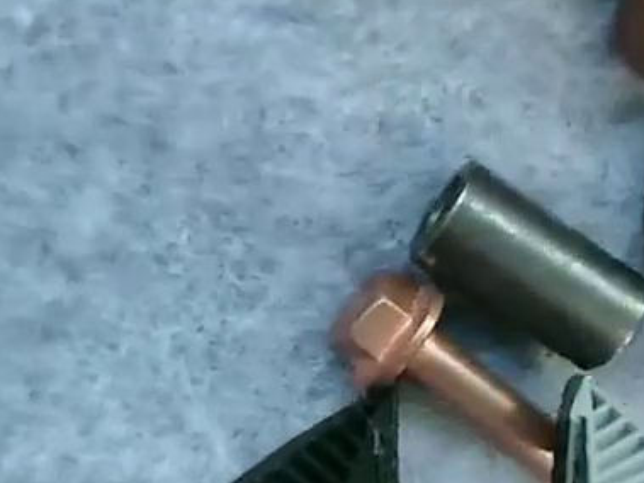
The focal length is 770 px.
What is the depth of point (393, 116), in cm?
10.8
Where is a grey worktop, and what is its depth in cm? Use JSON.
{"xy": [96, 143], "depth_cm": 10.5}
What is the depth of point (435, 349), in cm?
11.4
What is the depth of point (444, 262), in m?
0.11
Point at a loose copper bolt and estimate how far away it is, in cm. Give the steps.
Pixel: (439, 366)
Endpoints: (342, 310), (537, 407)
Size in pixels = sqrt((537 - 342)^2 + (407 - 310)^2) = 218 px
True size: about 3.5 cm
Depth = focal length * true size / size in pixels = 770 * 3.5 / 218 = 12.4 cm
